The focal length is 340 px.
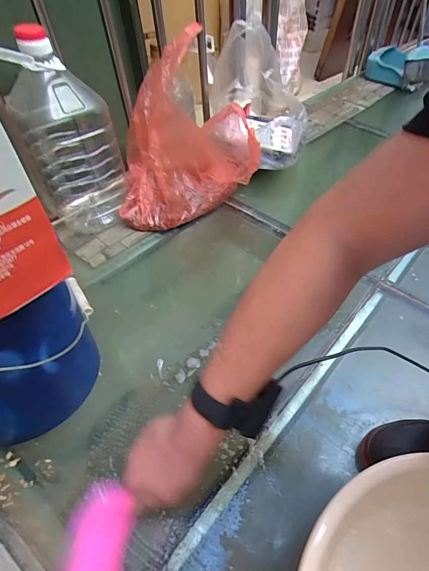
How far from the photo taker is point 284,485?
0.43 meters

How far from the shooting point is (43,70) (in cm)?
64.5

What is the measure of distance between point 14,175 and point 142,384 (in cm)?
54.6

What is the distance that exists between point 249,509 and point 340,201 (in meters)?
0.39

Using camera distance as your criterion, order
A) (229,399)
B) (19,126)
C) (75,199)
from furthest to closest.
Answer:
(75,199) → (19,126) → (229,399)

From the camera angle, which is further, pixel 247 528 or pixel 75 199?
pixel 75 199

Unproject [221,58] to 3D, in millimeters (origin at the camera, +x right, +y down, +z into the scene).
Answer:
(33, -596, 993)

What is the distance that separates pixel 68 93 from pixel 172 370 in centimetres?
51.6

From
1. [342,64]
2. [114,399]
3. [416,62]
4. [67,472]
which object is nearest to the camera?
[67,472]

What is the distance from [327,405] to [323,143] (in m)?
0.93

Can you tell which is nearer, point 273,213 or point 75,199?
point 75,199

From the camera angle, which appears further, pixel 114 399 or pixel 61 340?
pixel 114 399

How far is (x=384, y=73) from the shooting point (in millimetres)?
1495

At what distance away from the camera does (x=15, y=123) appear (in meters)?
0.72

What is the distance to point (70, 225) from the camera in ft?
2.75

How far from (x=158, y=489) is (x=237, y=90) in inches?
42.53

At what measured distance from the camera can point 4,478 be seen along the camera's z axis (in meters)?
0.47

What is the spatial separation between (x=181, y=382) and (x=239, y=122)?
22.35 inches

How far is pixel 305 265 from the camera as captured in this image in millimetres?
268

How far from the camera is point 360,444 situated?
45.8 centimetres

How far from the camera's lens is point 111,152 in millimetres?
780

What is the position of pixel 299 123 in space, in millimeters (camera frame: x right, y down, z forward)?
(228, -409, 903)

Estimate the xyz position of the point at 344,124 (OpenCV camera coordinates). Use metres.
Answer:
(0.481, -0.575, 1.251)
